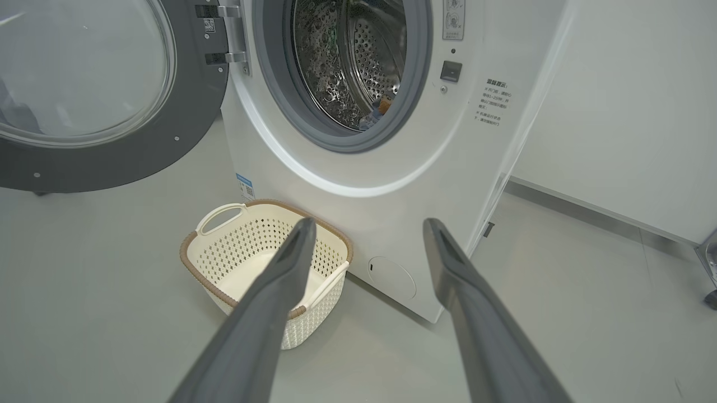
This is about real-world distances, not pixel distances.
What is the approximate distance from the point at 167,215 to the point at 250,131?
0.411 m

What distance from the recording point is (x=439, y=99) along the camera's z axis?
356 mm

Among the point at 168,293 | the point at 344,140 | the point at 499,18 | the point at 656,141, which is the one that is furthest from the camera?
the point at 656,141

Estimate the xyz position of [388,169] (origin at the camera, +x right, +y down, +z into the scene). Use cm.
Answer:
(5.0, -8.8, 45.1)

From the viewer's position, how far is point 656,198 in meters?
0.758

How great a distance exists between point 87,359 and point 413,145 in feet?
2.202

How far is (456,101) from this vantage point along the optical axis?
1.120 feet

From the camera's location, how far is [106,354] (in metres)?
0.472

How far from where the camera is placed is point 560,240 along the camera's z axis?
84.1 cm

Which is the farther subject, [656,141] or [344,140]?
[656,141]

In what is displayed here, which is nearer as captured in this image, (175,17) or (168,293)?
(175,17)

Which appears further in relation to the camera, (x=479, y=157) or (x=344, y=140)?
(x=344, y=140)

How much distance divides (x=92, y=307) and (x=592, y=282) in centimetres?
119.0

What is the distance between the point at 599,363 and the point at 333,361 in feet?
1.791

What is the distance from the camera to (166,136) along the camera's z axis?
481mm

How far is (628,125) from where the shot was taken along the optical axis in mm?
715

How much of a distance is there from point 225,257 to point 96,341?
269 millimetres

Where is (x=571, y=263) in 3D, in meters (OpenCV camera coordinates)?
(0.612, 0.116, 0.765)

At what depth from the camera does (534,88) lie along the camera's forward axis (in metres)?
0.282

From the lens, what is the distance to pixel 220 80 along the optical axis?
1.670 ft

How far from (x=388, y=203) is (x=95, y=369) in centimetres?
58.6

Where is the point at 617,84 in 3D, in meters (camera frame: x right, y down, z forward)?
(0.688, -0.368, 0.689)

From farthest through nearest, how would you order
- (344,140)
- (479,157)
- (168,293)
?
(168,293)
(344,140)
(479,157)
